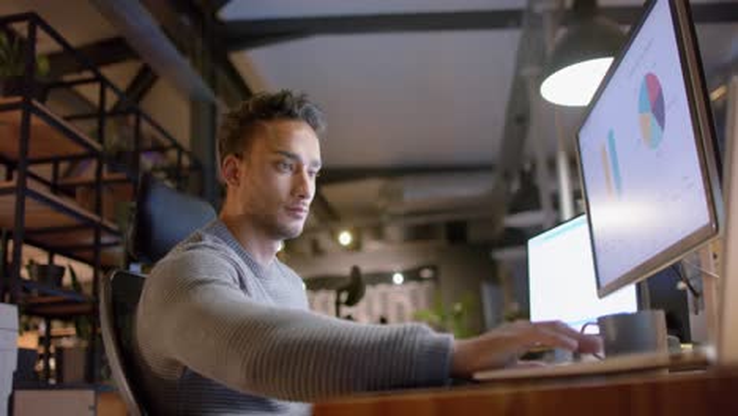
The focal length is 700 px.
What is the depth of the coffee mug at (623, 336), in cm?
91.4
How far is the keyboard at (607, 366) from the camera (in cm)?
64.5
